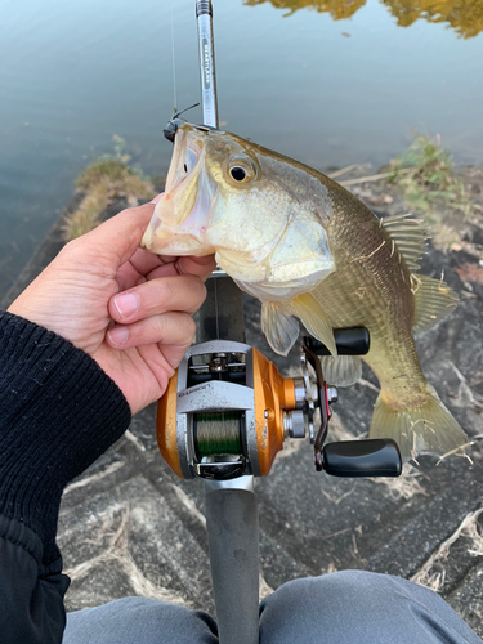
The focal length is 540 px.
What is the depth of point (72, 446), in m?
0.246
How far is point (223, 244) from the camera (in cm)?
25.2
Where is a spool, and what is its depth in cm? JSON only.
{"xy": [218, 433], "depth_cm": 25.8}
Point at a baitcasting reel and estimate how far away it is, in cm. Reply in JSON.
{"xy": [260, 414], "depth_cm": 24.8}
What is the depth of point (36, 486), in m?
0.230
